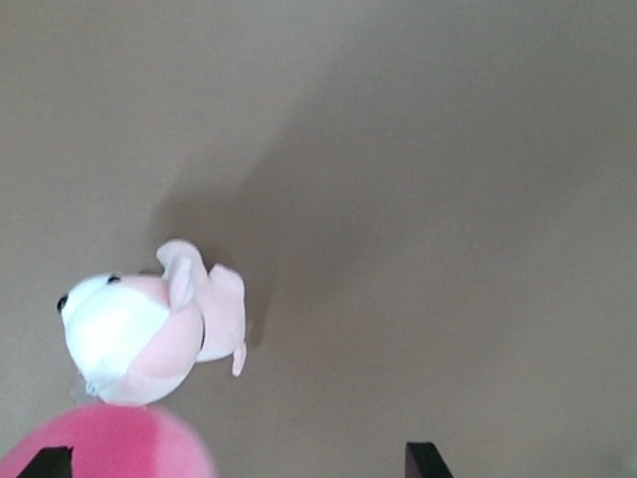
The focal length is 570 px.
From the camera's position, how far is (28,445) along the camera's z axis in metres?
0.236

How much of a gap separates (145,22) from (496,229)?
1.275ft

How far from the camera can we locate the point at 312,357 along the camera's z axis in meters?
0.601

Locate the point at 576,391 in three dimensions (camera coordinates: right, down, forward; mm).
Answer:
(279, 166, 631)

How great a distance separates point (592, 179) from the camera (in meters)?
0.567

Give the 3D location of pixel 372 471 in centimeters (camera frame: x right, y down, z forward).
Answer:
(6.1, 26.6, 64.5)

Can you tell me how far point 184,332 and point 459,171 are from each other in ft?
0.998

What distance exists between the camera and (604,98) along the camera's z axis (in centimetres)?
54.6

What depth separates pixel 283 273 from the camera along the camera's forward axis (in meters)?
0.574

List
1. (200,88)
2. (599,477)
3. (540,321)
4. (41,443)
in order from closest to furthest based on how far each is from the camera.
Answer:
(41,443) → (200,88) → (540,321) → (599,477)

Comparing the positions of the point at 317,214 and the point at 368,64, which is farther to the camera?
the point at 317,214

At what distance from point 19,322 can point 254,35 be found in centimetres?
38.0

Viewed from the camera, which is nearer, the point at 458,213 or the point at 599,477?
the point at 458,213

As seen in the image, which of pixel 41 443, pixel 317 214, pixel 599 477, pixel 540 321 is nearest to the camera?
pixel 41 443

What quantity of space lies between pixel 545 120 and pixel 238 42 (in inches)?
11.68

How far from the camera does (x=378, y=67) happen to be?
0.525 m

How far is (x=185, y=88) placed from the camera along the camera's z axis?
51.9 cm

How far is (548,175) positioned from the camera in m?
0.563

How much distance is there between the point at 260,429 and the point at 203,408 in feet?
0.221

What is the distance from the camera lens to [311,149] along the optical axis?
1.778ft

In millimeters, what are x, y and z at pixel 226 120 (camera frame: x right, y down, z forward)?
(-87, -112, 530)

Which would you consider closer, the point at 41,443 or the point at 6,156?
the point at 41,443

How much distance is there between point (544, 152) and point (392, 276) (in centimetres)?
18.7
